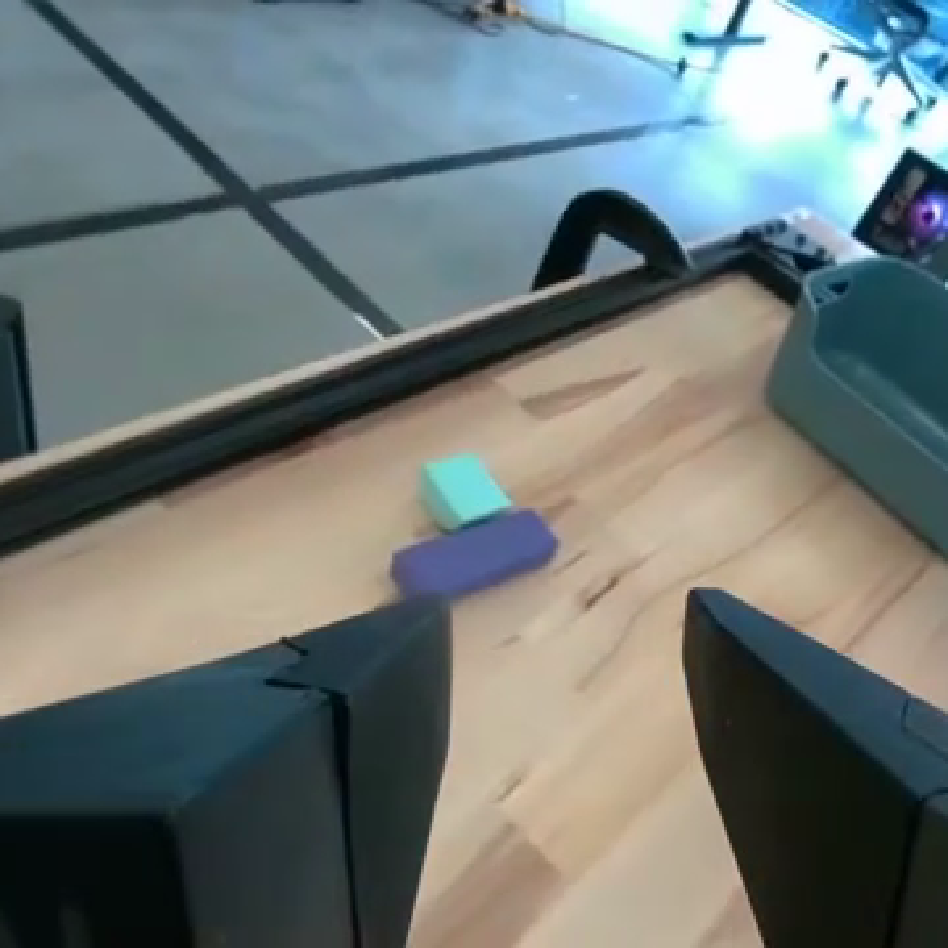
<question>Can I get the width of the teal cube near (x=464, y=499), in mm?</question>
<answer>34</answer>
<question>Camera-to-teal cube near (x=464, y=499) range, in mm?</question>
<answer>391</answer>
